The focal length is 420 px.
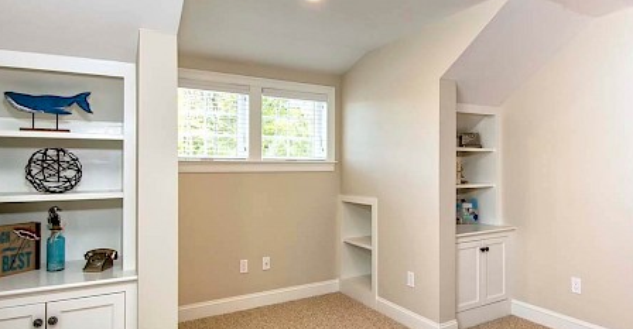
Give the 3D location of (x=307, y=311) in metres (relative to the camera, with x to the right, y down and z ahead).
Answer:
(-0.08, 1.31, 3.71)

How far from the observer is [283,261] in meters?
4.04

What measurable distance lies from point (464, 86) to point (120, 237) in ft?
8.52

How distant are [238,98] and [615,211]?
10.3 feet

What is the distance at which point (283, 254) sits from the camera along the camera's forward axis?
4.04m

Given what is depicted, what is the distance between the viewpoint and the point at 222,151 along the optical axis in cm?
385

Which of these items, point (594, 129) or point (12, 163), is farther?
point (594, 129)

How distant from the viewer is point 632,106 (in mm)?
2644

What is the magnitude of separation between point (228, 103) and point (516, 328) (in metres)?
3.07

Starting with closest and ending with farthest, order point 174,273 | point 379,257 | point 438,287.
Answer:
point 174,273, point 438,287, point 379,257

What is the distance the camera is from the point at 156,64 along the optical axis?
212cm

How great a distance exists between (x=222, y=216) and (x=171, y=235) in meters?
1.65

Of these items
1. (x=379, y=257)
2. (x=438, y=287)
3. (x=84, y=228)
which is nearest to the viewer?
(x=84, y=228)

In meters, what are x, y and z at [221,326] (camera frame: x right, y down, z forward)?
(-0.76, 1.31, 3.41)

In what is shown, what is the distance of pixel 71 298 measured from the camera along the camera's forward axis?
204 centimetres

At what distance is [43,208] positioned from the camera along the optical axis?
250 centimetres

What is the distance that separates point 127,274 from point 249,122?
205 centimetres

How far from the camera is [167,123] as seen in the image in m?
2.14

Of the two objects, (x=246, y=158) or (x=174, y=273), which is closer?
(x=174, y=273)

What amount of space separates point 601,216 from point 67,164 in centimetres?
341

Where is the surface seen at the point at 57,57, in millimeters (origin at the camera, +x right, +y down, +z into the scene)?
(-1235, -509, 2192)

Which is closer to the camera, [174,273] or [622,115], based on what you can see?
[174,273]

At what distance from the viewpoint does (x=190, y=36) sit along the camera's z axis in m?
3.34
